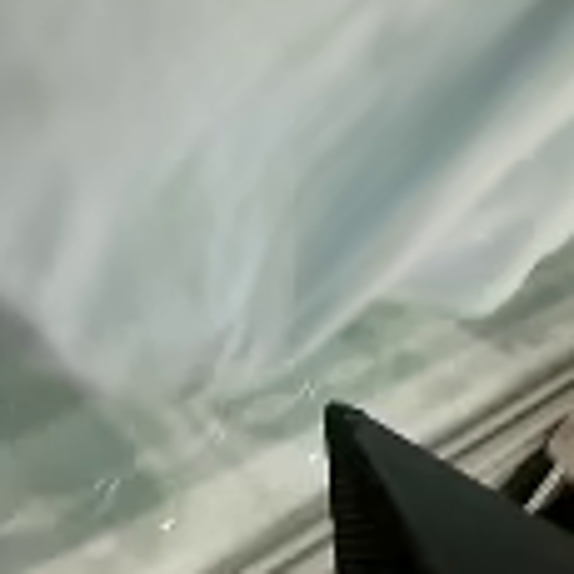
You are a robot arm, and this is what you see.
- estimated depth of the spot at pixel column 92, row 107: 177 millimetres
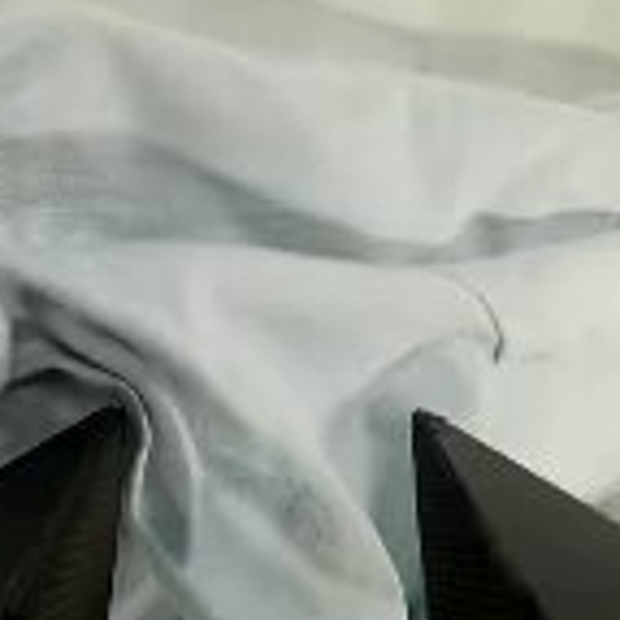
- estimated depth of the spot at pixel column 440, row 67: 279 millimetres
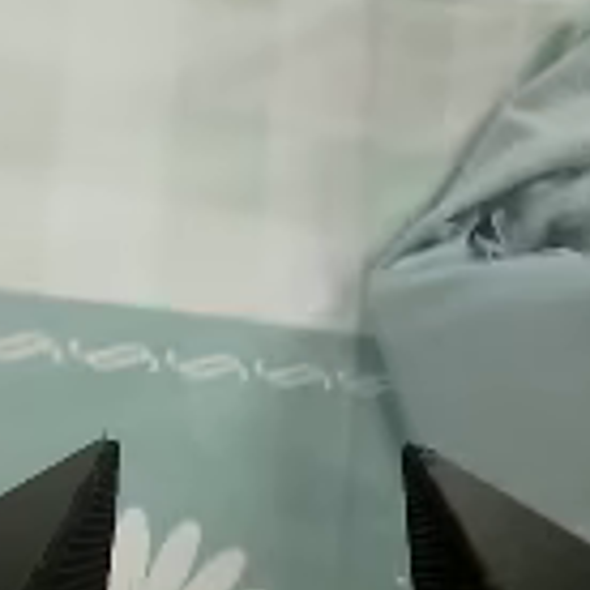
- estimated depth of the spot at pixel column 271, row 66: 388 millimetres
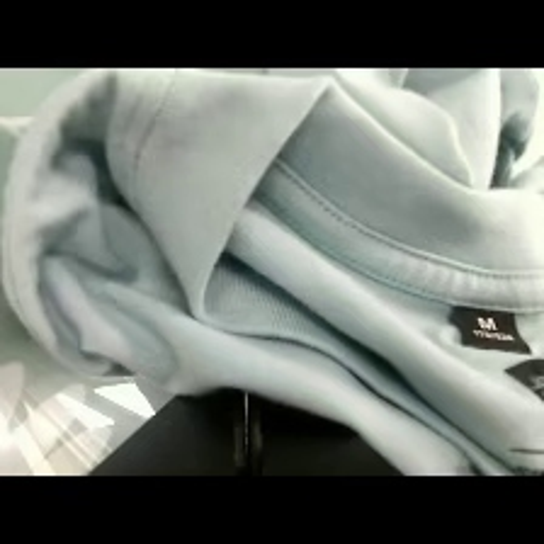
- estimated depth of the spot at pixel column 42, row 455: 164 millimetres
